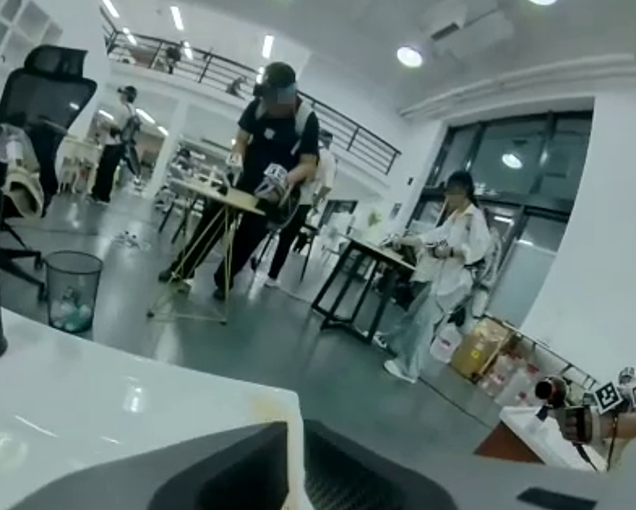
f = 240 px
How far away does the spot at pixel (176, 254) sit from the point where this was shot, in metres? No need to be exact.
Looks like 2.2 metres.
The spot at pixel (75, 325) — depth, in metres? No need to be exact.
The spot at pixel (75, 325) sits about 0.7 metres away.
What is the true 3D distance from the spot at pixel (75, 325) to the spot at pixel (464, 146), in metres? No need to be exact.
6.8 metres
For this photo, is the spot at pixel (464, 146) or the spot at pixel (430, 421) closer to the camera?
Looks like the spot at pixel (430, 421).
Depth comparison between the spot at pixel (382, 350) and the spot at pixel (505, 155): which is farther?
The farther one is the spot at pixel (505, 155).
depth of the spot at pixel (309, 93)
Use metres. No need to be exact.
The camera is 5.7 metres from the spot at pixel (309, 93).
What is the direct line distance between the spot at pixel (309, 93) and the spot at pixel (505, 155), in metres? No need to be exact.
roughly 4.6 metres
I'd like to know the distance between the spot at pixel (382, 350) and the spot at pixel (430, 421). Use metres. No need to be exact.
Close to 0.9 metres.
